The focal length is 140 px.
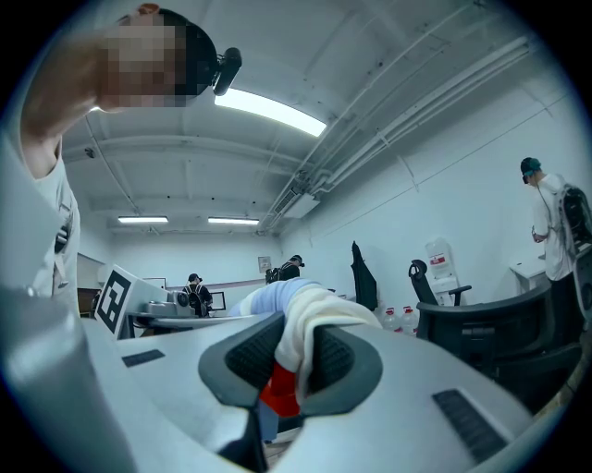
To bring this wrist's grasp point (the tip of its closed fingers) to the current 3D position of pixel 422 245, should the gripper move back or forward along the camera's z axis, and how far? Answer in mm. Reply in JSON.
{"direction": "forward", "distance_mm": 1352}

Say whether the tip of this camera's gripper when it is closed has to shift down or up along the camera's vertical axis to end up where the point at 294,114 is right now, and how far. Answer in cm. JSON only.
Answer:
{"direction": "up", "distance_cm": 134.7}

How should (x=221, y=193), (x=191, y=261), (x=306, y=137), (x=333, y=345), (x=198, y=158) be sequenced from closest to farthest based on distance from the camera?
(x=333, y=345), (x=198, y=158), (x=306, y=137), (x=221, y=193), (x=191, y=261)

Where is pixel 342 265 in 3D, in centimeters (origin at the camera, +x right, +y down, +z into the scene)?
(91.8, 47.4, 262.5)

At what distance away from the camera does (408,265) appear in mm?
1607

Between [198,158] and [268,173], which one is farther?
[268,173]

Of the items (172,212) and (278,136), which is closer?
(278,136)

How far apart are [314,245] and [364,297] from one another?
72.62 inches

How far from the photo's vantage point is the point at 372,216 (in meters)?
2.120

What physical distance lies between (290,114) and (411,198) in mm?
1849

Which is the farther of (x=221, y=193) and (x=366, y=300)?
(x=221, y=193)

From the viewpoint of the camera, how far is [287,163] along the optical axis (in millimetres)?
2532

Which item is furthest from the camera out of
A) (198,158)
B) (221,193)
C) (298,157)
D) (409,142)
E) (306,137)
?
(221,193)

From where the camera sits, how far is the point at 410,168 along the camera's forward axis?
1.521 m

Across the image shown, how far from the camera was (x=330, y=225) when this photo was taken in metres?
2.943

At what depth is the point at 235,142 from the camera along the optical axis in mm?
1795

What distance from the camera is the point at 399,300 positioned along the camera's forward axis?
1.664 metres

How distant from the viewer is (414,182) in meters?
1.492

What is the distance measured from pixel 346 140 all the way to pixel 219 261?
161.01 inches

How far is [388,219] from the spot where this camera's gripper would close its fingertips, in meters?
2.306

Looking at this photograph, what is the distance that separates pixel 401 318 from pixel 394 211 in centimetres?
153.3

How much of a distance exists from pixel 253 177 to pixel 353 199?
2.061 metres

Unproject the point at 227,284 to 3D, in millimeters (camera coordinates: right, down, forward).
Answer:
(-1913, 1187, 3555)

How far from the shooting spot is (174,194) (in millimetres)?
2412

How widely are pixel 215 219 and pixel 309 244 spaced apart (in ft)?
7.528

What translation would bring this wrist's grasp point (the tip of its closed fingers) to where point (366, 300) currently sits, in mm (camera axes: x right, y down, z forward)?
(1015, 791, 1661)

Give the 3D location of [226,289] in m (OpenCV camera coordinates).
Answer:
(-1.918, 1.327, 3.487)
